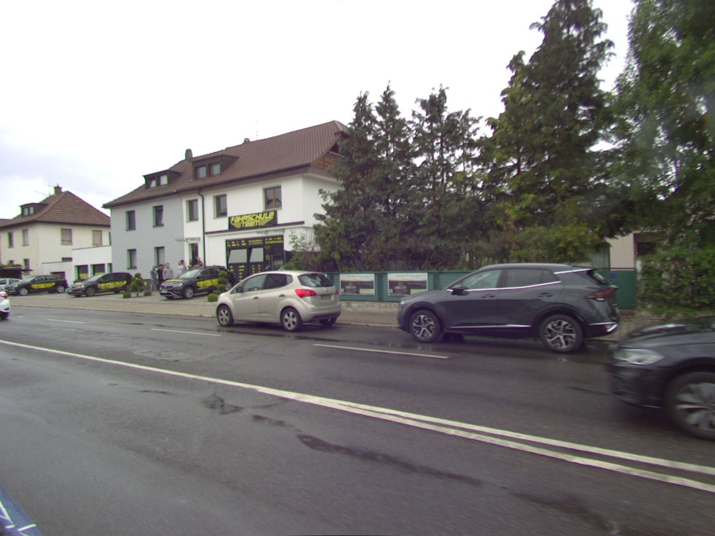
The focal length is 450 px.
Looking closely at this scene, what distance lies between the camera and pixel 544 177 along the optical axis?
13.6 m

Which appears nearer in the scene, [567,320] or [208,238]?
[567,320]

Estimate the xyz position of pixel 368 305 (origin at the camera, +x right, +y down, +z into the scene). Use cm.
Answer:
(39, 122, 1505)

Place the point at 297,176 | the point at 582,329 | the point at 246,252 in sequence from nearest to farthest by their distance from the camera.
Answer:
the point at 582,329 → the point at 297,176 → the point at 246,252

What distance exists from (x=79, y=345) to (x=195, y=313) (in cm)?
737

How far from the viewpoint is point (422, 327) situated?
9633mm

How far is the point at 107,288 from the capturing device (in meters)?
29.1

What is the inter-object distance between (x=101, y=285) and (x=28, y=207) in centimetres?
2431

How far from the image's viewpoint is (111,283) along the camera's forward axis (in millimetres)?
29308

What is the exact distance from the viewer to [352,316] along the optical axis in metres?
14.1

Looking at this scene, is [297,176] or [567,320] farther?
[297,176]

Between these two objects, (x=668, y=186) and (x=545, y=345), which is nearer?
(x=545, y=345)

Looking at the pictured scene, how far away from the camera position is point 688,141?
10460 millimetres

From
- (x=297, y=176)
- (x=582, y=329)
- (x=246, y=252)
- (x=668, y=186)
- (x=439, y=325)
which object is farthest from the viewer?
(x=246, y=252)

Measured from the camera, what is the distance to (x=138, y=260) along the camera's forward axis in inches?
1275

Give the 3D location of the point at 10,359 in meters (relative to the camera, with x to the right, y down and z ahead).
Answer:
(-6.28, 1.62, 7.89)

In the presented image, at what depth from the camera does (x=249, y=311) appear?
491 inches

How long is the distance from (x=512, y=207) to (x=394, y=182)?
16.4 ft

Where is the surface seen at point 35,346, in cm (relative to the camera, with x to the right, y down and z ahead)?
(-693, 164, 939)

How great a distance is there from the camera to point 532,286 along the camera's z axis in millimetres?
8483

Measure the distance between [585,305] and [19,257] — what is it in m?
52.0

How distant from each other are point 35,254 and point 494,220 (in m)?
44.6

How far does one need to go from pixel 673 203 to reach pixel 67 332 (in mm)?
15908
